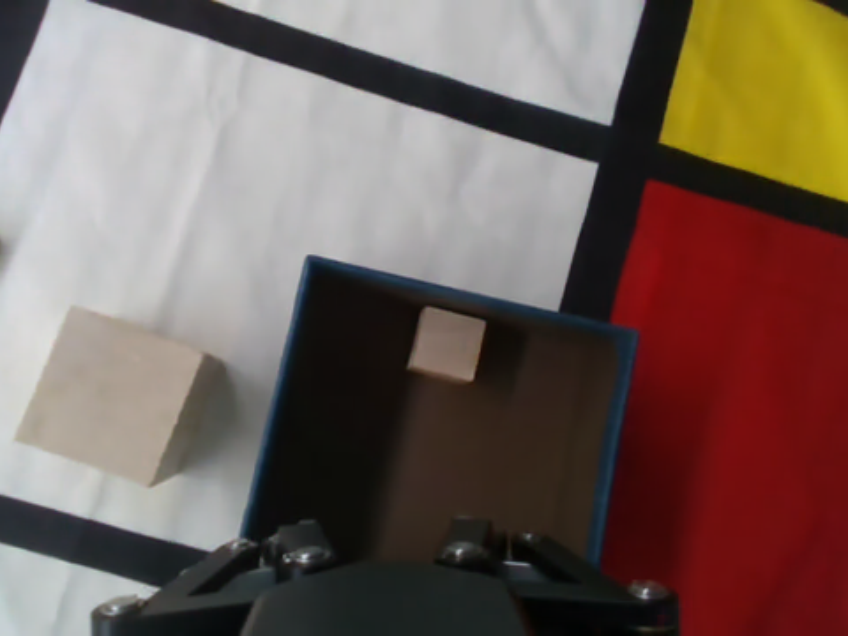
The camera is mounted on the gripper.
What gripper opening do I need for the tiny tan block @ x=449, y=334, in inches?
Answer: 1.2 inches
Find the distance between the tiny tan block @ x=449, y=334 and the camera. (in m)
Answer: 0.372 metres
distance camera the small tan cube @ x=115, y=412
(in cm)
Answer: 32.9 centimetres
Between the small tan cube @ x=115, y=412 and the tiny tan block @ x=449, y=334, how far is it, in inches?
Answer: 5.9 inches
